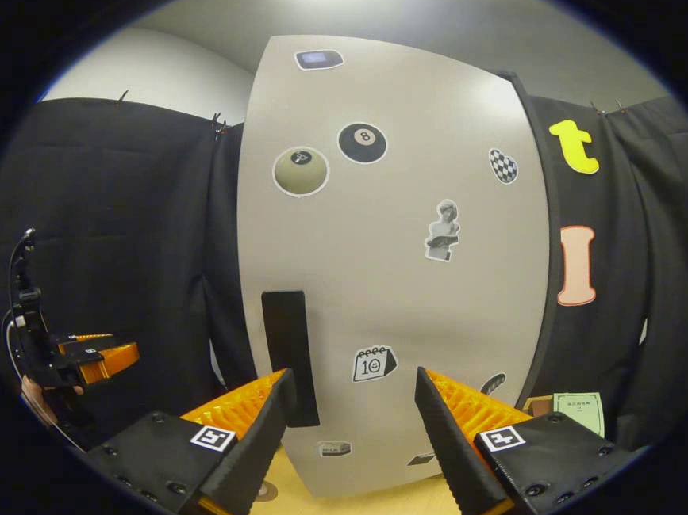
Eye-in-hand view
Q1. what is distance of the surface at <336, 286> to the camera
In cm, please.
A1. The camera is separated from the surface at <336, 286> by 22.5 centimetres.

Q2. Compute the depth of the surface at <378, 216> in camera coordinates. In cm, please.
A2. The z-distance from the camera to the surface at <378, 216> is 22.9 centimetres.

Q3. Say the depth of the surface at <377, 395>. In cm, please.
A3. The surface at <377, 395> is at a depth of 23.8 centimetres.

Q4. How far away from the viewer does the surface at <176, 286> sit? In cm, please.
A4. Seen from the camera, the surface at <176, 286> lies at a depth of 78.5 centimetres.

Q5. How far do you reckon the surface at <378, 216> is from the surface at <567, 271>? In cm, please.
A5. Taking depth into account, the surface at <378, 216> and the surface at <567, 271> are 79.4 centimetres apart.

